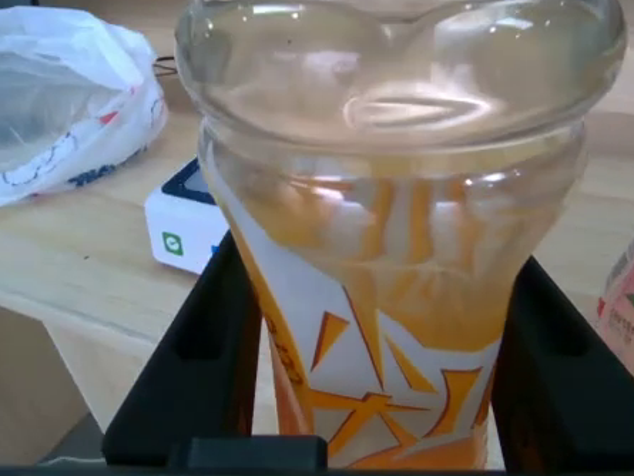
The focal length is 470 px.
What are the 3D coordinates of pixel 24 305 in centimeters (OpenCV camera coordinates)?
(-22.3, 5.2, 36.0)

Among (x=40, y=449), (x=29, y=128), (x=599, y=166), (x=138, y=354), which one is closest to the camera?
(x=138, y=354)

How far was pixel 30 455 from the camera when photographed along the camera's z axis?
124.0 cm

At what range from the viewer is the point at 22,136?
616 mm

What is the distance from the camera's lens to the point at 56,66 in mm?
604

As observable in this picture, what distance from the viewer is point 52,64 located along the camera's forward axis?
1.970 ft

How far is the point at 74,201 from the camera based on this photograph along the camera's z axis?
472 mm

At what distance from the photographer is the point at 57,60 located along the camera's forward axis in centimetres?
59.7

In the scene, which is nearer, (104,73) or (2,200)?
(2,200)

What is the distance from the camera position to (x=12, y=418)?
1181 mm

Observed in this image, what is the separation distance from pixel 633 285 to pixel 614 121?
15.44 inches

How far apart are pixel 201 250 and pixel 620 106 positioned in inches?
20.07

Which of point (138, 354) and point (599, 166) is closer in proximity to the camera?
point (138, 354)

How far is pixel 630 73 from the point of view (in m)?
0.512

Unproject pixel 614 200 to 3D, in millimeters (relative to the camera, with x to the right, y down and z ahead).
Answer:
(259, -33, 396)

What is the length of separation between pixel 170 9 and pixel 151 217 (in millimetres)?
538

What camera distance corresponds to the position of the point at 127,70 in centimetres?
58.5

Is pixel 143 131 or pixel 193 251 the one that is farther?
pixel 143 131

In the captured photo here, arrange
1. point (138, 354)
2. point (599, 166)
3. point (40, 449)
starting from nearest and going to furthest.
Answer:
1. point (138, 354)
2. point (599, 166)
3. point (40, 449)

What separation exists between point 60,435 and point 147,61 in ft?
3.909

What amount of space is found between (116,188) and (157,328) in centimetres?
22.7

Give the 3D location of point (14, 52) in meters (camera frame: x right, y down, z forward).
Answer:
(-0.367, -0.226, 0.572)

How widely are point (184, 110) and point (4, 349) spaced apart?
846mm
